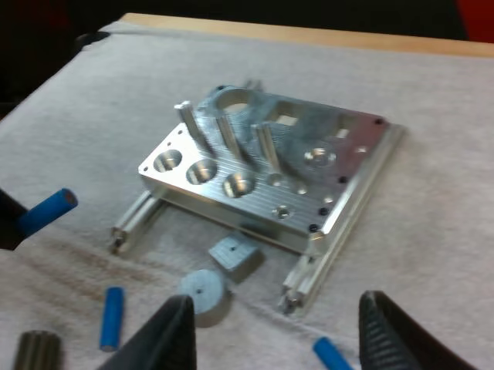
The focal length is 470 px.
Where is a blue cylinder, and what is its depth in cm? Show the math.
Position in the image: (113, 302)
Endpoints: (108, 351), (116, 286)
Size in pixels = sqrt((116 - 108)^2 + (351 - 286)^2) = 65 px
True size: about 6.7 cm
Distance = focal length * true size / size in pixels = 470 * 6.7 / 65 = 48.4 cm
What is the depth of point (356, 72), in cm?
69.7
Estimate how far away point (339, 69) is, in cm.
71.0
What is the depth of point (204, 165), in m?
0.544
